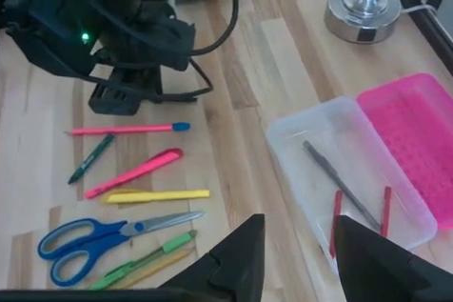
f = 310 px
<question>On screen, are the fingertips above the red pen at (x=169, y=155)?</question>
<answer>no</answer>
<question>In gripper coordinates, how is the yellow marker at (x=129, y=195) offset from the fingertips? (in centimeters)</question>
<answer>left: 19.3 / down: 11.0 / forward: 26.7</answer>
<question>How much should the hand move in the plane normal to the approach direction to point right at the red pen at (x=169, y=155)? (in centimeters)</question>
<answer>left: 14.9 / down: 7.0</answer>
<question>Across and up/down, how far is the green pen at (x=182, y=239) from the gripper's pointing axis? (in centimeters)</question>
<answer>left: 11.9 / down: 15.1</answer>
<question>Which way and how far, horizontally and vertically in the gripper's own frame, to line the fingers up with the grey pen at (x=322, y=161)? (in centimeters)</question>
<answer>right: 5.9 / down: 7.7</answer>
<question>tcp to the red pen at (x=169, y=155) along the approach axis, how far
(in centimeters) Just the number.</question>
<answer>30.9</answer>
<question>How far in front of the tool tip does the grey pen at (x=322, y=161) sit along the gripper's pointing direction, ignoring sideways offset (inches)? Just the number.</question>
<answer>12.1</answer>
